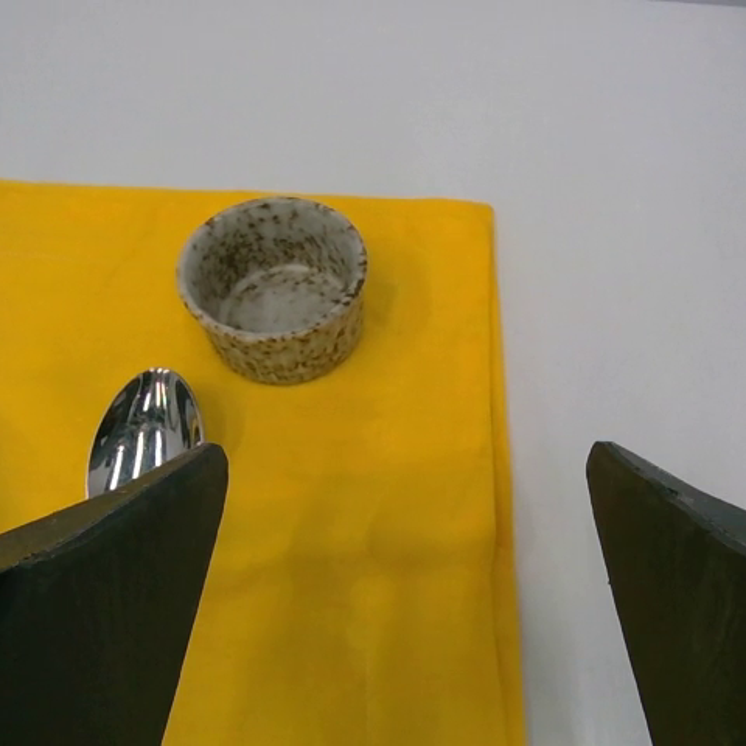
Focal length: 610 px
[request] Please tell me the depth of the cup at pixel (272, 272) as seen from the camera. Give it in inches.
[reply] 10.7 in
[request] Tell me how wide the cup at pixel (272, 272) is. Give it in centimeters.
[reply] 6.7 cm
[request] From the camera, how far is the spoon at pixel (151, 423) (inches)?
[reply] 8.4 in
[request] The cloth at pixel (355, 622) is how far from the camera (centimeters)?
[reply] 19.9 cm
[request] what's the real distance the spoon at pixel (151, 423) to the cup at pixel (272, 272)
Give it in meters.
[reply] 0.092 m
